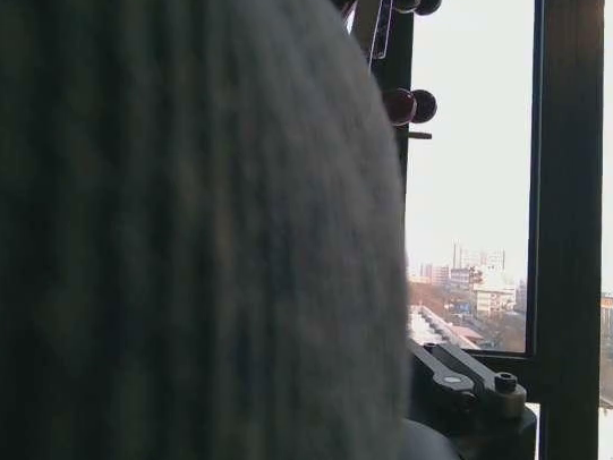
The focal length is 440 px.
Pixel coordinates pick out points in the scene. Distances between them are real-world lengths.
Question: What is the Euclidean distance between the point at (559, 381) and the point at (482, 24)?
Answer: About 95cm

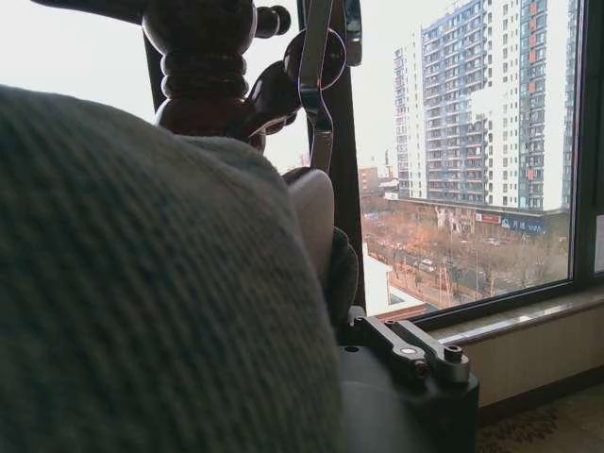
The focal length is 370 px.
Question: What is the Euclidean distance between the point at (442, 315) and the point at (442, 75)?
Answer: About 92cm

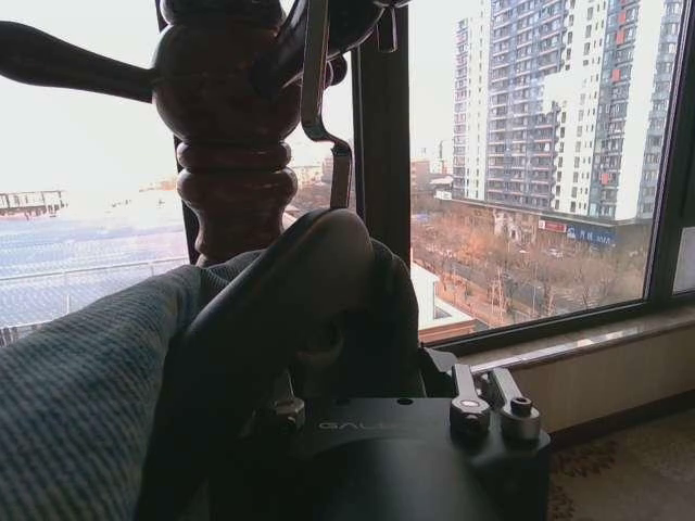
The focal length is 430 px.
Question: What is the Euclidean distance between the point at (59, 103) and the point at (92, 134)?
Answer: About 9cm

